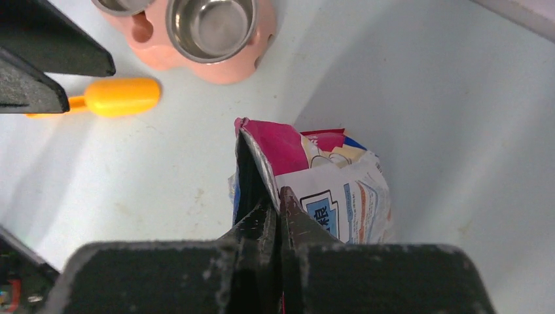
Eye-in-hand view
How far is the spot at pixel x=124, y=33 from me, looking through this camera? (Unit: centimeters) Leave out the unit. 41.5
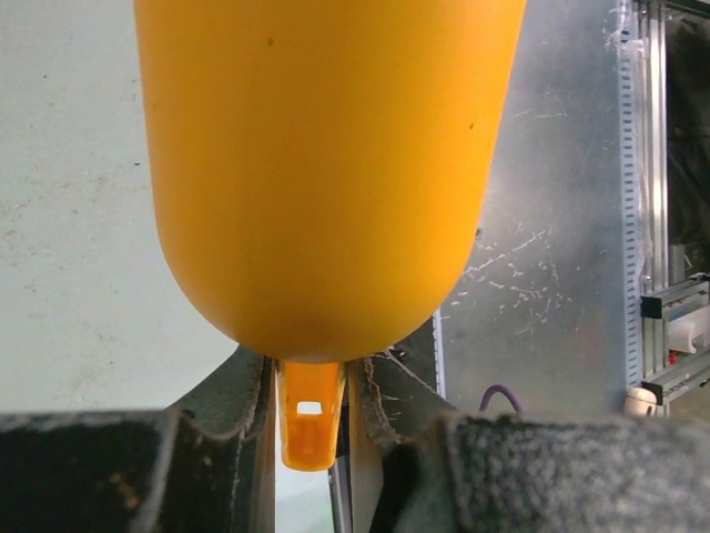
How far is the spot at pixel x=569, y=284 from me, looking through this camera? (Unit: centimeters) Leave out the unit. 57.6
